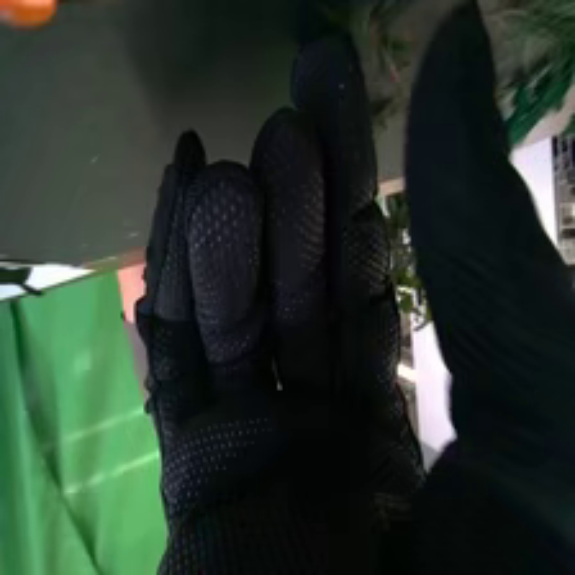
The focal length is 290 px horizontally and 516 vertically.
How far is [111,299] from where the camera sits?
4.269 ft

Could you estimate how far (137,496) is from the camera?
1.334 metres

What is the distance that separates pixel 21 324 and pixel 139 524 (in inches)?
27.51

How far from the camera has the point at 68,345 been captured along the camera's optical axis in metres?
1.258

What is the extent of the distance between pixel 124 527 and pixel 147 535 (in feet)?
0.335

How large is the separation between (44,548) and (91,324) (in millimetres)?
576

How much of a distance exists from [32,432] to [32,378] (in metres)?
0.138

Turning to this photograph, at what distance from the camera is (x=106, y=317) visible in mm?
1297

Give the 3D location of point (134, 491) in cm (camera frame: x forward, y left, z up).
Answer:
(133.2, 72.0, -53.7)

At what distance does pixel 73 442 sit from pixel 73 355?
0.708 ft

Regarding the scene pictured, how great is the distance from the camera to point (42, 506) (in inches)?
49.56

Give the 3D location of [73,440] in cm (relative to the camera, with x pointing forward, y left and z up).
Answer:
(126.3, 95.5, -38.3)

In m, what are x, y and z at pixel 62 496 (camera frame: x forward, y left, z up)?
(1.253, 0.992, -0.518)

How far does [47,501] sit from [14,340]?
1.378ft

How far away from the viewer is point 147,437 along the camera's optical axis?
1.345 metres

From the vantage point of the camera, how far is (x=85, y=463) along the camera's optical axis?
4.187 ft

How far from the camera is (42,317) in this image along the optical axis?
1.233m

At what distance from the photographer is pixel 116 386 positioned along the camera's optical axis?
130.9 centimetres
